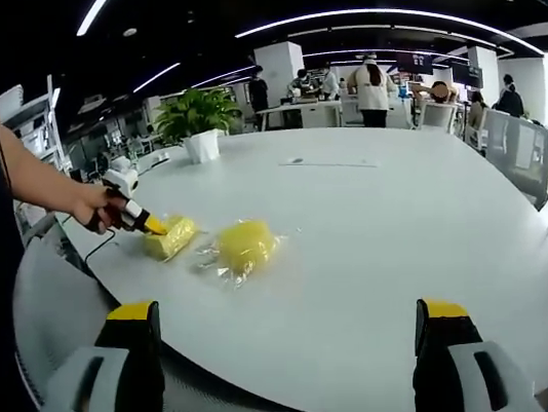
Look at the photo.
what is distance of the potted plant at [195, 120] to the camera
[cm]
76.3cm
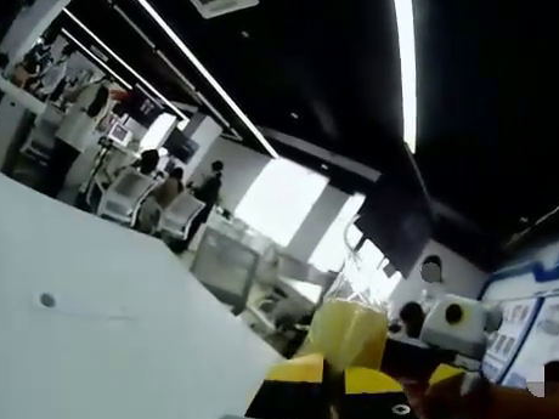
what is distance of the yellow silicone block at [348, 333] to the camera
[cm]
10.4cm
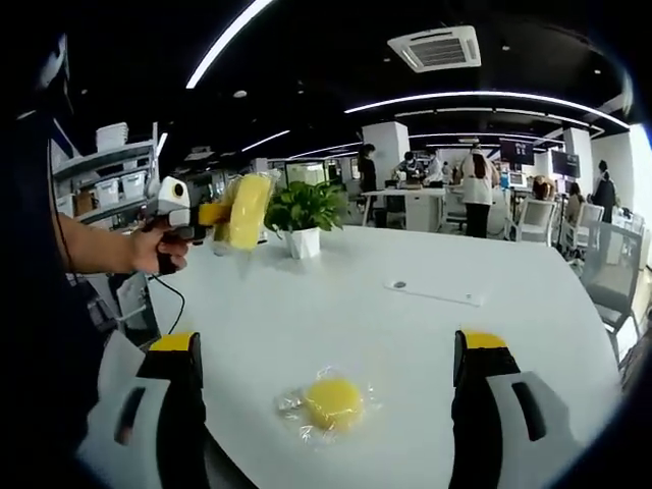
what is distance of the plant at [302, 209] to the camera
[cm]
81.7cm
